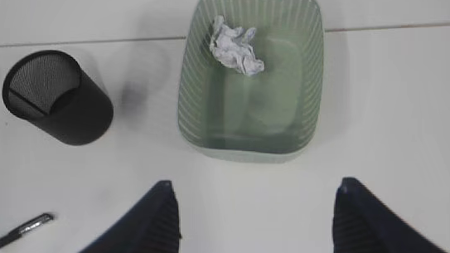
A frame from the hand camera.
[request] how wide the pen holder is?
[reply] That'd be about 7.8 centimeters.
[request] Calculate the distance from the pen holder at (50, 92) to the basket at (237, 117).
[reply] I get 23.4 centimeters.
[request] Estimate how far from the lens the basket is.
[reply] About 52.2 centimeters.
